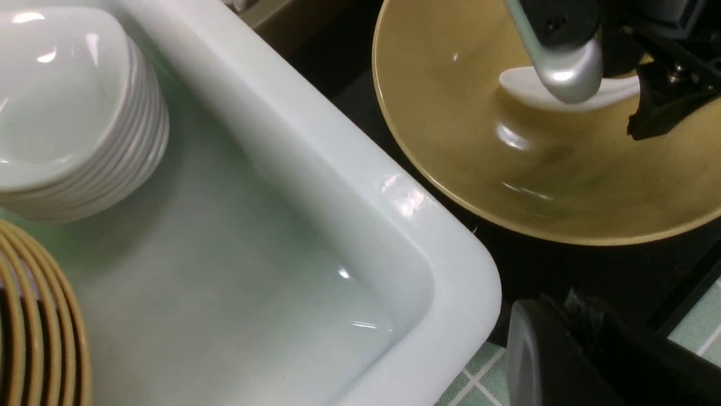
**Question:** What's the as-the-crow-flies distance from pixel x=90, y=91 to pixel x=500, y=81 in centimeters?
**Answer:** ~26.6 cm.

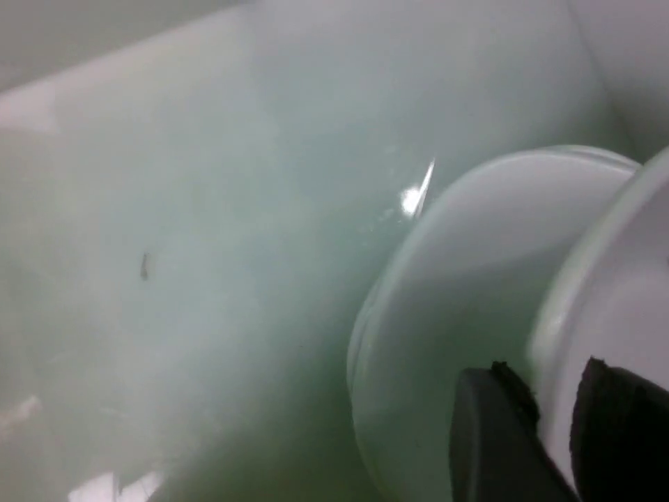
**Question:** What's the as-the-crow-flies distance from pixel x=139, y=356 to pixel x=94, y=217 in centimeters?
**Answer:** ~6.9 cm.

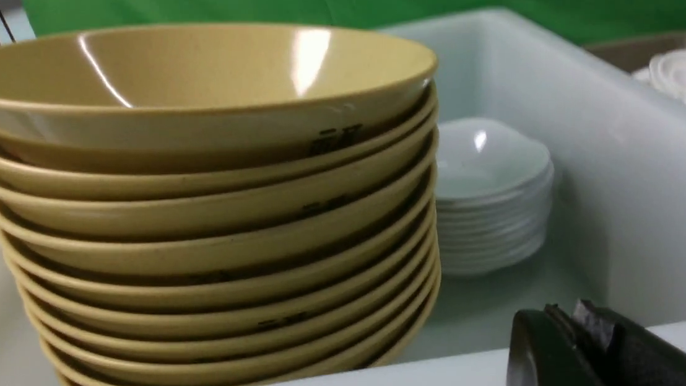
**Question:** What's the as-the-crow-flies distance from pixel x=78, y=46 to pixel x=623, y=235 in centimeters?
**Answer:** ~34.4 cm.

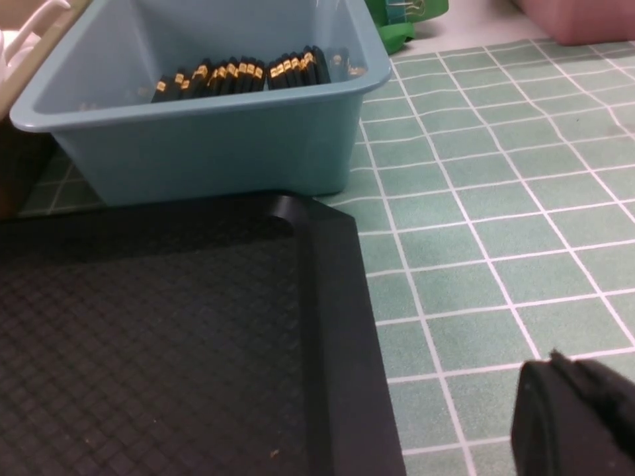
**Question:** What's the as-the-crow-flies distance from pixel x=176, y=402 to pixel x=624, y=342 in centimeters?
**Answer:** ~21.2 cm.

